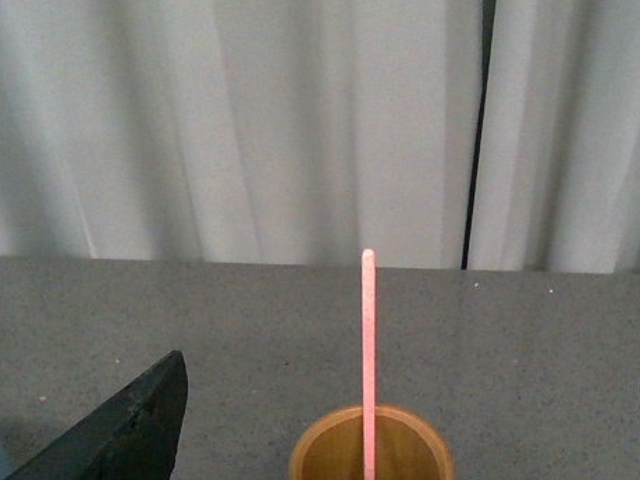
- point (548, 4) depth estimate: 19 inches
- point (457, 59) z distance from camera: 21 inches
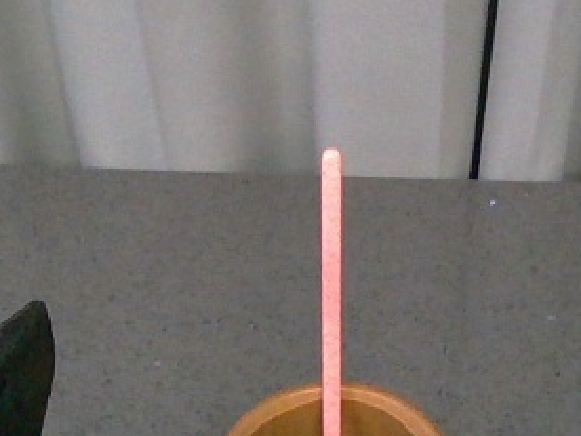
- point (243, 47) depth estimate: 25 inches
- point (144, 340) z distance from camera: 20 inches
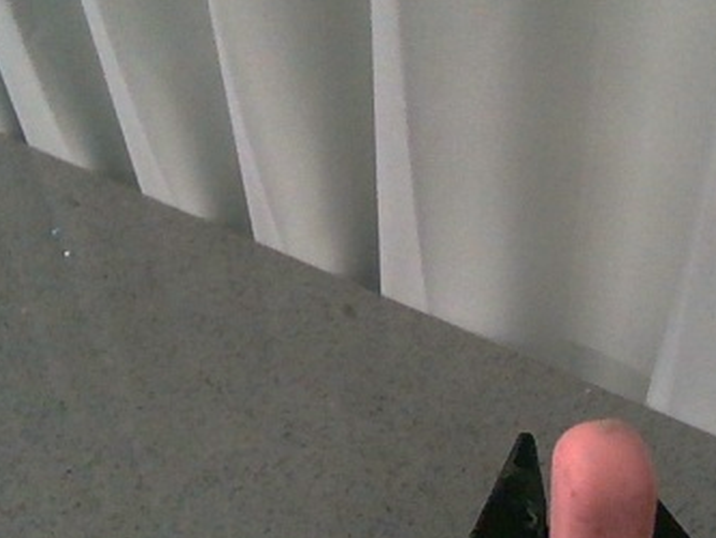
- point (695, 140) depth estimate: 16 inches
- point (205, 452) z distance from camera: 20 inches
